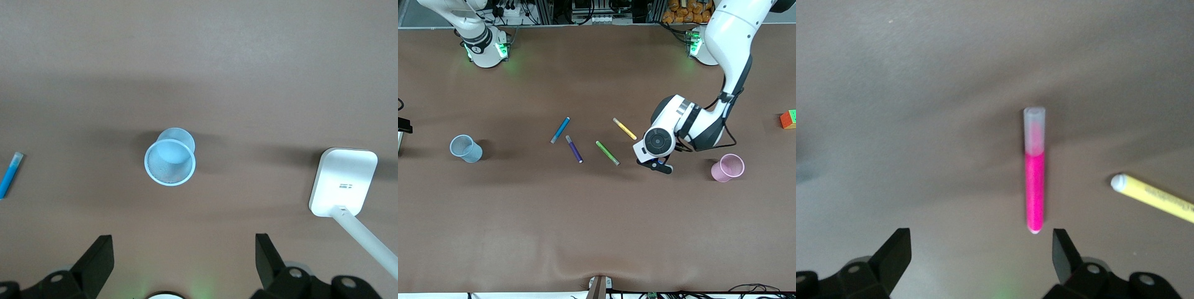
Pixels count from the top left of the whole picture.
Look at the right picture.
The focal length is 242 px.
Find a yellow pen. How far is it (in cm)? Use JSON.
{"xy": [1151, 195], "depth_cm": 20.7}
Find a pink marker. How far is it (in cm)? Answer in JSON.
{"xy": [1035, 172], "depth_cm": 20.7}
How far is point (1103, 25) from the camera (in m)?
0.15
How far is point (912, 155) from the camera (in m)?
0.22
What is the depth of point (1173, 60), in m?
0.15
